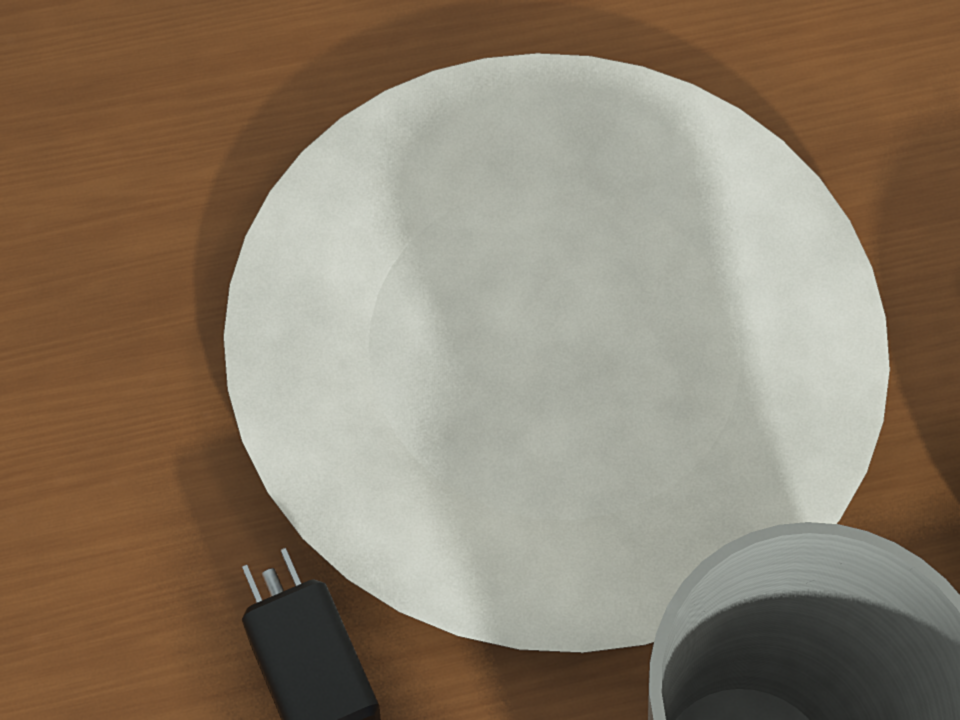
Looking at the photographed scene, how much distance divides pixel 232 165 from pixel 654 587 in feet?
0.711

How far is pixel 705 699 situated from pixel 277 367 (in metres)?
0.175

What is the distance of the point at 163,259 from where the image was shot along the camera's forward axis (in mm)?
574

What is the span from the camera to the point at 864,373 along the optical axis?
1.790 feet

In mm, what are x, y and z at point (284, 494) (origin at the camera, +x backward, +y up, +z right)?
(-520, -43, -62)

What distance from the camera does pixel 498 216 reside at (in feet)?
1.905

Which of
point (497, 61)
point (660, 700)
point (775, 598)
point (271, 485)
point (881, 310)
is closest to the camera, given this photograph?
point (660, 700)

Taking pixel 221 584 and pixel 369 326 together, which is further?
pixel 369 326

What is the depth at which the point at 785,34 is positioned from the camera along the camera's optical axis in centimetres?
62.4

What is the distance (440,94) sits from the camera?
588 mm

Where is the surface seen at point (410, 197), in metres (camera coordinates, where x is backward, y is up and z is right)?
(-0.578, 0.058, -0.025)

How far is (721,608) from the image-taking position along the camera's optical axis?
44.6 cm

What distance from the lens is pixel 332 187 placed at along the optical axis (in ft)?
1.877

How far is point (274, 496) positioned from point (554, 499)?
9.1cm

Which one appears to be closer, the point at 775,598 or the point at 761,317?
the point at 775,598

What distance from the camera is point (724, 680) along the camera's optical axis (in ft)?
1.647

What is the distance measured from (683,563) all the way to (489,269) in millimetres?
126
